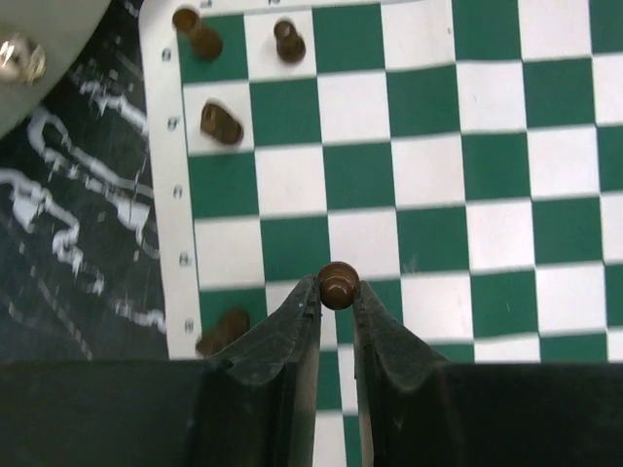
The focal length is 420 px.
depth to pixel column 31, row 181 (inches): 9.7
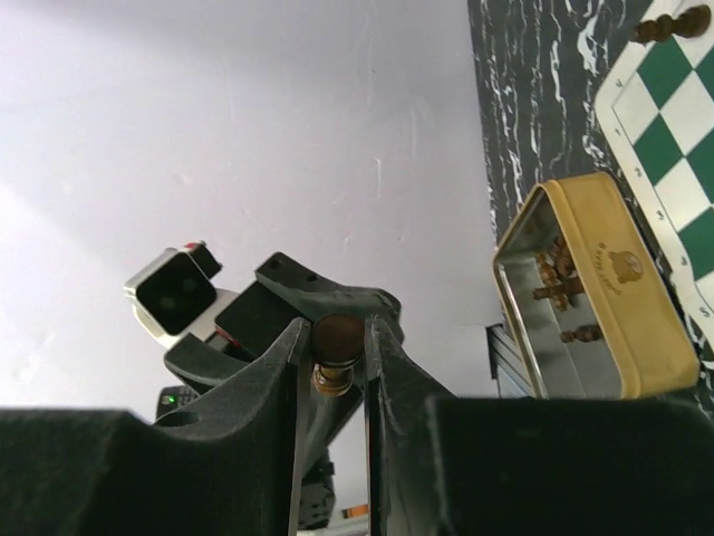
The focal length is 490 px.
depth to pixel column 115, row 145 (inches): 25.7
